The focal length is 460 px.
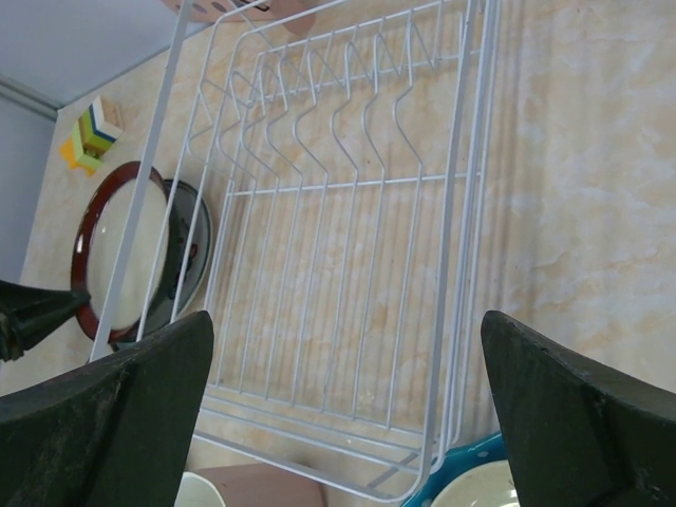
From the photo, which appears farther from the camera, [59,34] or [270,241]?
[59,34]

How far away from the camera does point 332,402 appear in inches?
15.07

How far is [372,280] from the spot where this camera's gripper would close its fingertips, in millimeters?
243

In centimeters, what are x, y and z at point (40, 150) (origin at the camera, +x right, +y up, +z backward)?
(-55.8, 19.3, -87.9)

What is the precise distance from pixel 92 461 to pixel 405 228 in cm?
32.6

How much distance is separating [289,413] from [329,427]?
0.044 m

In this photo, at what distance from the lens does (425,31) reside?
1.413ft

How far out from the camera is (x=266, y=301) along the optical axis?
17.85 inches

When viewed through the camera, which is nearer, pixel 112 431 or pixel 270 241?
pixel 112 431

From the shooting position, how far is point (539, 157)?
13.27 inches

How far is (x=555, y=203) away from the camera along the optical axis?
322 mm

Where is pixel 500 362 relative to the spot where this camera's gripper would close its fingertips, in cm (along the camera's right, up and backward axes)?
(4.3, -1.0, 2.1)

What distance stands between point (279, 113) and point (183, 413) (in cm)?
44.1

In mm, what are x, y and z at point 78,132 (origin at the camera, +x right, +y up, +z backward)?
(-396, 185, -713)

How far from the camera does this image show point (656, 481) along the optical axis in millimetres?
61

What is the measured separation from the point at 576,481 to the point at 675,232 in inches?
10.25

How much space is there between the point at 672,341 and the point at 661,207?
3.38 inches

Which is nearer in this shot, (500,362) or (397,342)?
(500,362)

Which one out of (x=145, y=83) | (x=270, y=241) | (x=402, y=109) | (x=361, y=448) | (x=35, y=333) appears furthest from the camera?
(x=145, y=83)

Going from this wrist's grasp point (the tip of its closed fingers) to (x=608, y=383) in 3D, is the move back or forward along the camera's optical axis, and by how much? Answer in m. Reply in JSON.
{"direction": "back", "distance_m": 0.065}

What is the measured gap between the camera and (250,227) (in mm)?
493

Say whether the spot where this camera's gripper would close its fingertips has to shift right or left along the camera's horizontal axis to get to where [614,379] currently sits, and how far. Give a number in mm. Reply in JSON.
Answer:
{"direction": "right", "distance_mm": 52}

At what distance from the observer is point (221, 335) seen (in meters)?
0.476

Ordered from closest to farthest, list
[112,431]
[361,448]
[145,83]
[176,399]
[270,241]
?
1. [112,431]
2. [176,399]
3. [361,448]
4. [270,241]
5. [145,83]

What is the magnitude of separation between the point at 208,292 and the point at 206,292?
0.033 m

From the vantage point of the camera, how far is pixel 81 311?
1.832 feet

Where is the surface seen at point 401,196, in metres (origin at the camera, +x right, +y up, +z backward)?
(0.056, 0.049, -0.396)
